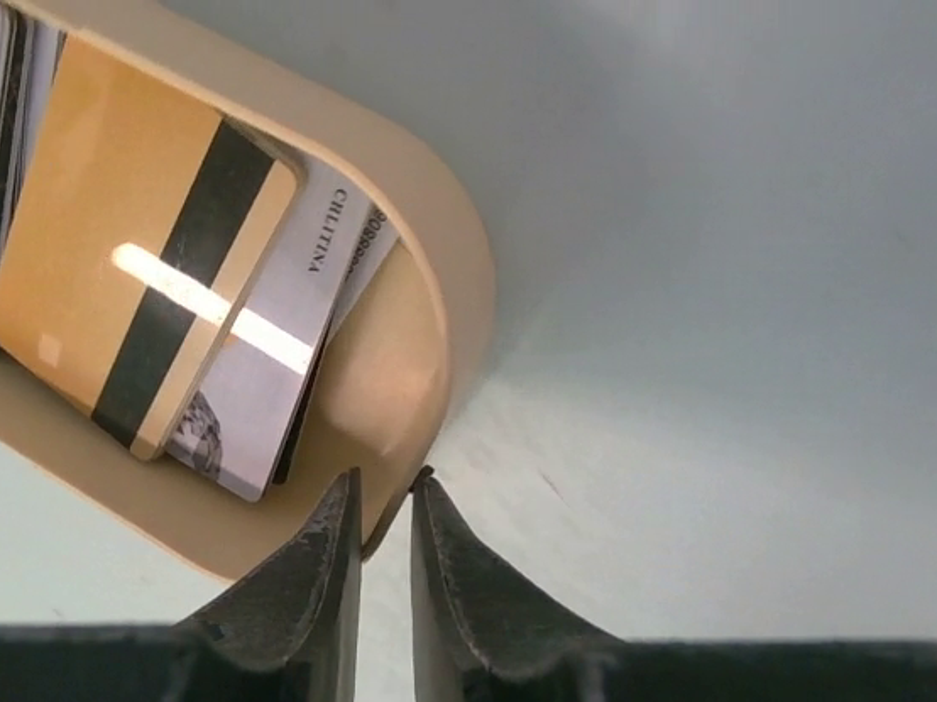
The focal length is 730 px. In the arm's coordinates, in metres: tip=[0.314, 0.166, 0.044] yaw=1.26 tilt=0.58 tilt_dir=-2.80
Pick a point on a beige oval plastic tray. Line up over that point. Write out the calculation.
Beige oval plastic tray: pixel (410, 347)
Spot straight below the gripper: (424, 437)
Gap right in the picture ≈ -0.005 m
Gap up in the picture ≈ 0.021 m
Picture right, in the arm's axes = (cos(yaw), sin(yaw)) = (cos(1.26), sin(1.26)) = (0.306, 0.952)
Picture up, in the arm's axes = (-sin(yaw), cos(yaw)) = (-0.952, 0.306)
Move = gap right * picture right + gap up * picture up = -0.005 * (0.306, 0.952) + 0.021 * (-0.952, 0.306) = (-0.022, 0.002) m
Target = tip + move = (0.314, 0.166) + (-0.022, 0.002) = (0.292, 0.168) m
Distance to move = sqrt((-0.022)^2 + 0.002^2) = 0.022 m
Lined up to begin with (within 0.02 m)? 0.022 >= 0.02, so no
